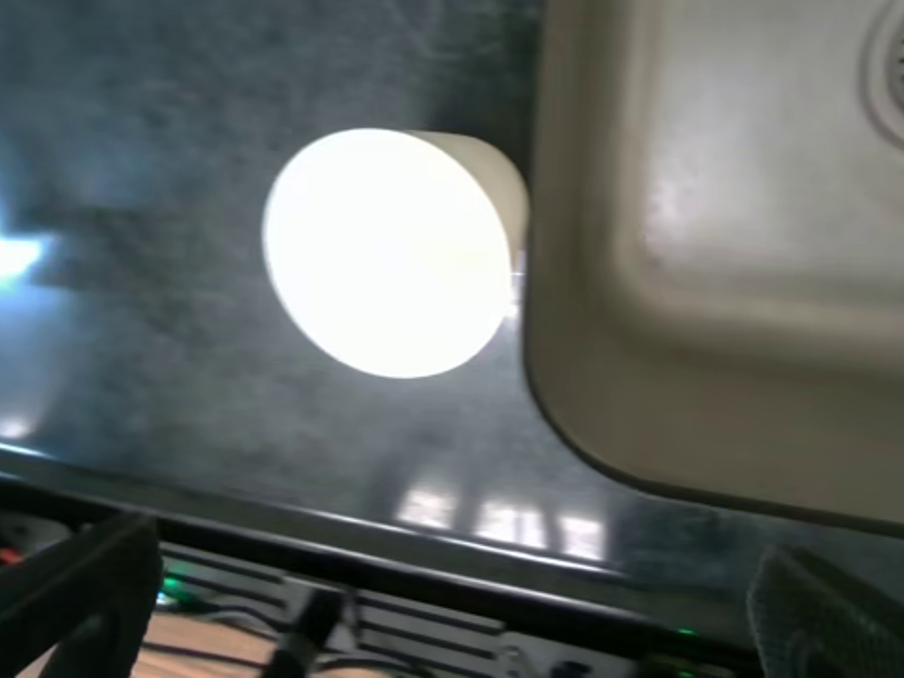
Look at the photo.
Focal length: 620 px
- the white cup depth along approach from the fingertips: 0.094 m
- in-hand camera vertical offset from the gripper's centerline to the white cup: up: 0.015 m
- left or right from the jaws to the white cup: left
